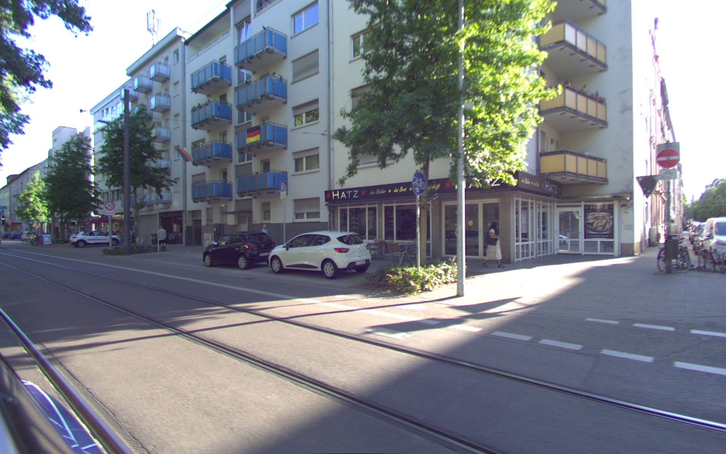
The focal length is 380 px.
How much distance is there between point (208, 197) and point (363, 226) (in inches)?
487

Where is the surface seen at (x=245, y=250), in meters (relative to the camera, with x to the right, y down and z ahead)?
(-4.36, 0.94, 14.79)

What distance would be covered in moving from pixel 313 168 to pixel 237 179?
5760mm

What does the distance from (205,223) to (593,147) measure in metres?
26.7

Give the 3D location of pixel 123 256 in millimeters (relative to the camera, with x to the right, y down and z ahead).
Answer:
(-15099, 1909, 24314)

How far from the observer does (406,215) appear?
24055 mm

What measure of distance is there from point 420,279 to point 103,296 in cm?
779

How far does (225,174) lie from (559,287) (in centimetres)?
2544

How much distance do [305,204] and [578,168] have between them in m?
14.0

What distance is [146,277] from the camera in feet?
43.8

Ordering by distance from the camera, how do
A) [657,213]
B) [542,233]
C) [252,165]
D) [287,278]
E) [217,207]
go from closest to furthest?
[287,278] < [542,233] < [252,165] < [217,207] < [657,213]

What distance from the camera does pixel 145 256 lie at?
82.1 feet

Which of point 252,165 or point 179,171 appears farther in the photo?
point 179,171

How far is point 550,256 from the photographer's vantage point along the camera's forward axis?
17.9 meters

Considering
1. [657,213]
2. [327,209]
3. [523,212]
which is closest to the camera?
[523,212]

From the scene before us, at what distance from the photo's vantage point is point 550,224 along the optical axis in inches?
707

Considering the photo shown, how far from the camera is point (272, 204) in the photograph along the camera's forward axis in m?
24.2

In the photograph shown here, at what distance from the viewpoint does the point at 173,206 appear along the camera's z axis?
110 feet

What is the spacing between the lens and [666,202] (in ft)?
135

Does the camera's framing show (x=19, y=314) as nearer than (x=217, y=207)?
Yes

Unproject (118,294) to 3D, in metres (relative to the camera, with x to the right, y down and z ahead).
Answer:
(-6.05, 1.69, 9.56)

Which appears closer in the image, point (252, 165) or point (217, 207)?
point (252, 165)

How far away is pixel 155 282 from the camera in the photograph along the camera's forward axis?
12156 millimetres
